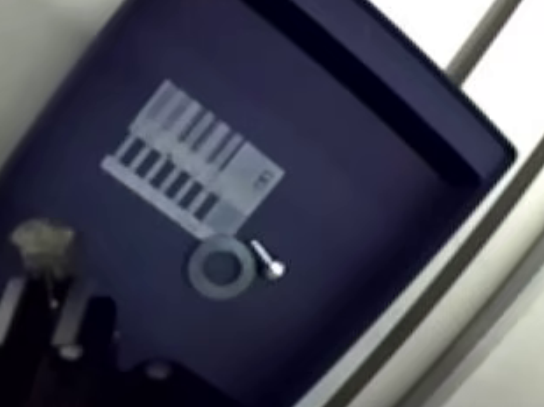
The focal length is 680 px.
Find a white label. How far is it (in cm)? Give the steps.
Location: (186, 164)
Opposite edges: (131, 121), (252, 212)
Size in pixels = sqrt((252 - 131)**2 + (212 - 121)**2) = 151 px
Actual size ~ 5.0 cm
Depth = focal length * actual size / size in pixels = 680 * 5.0 / 151 = 22.5 cm
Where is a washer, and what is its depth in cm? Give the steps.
Location: (220, 244)
Opposite edges: (188, 267), (255, 267)
Size in pixels = 255 - 188 = 67 px
Actual size ~ 2.3 cm
Depth = focal length * actual size / size in pixels = 680 * 2.3 / 67 = 23.3 cm
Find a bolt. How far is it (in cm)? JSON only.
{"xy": [272, 267], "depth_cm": 22.7}
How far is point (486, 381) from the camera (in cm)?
25.3
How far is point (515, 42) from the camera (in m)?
0.21
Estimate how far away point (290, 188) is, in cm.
22.3
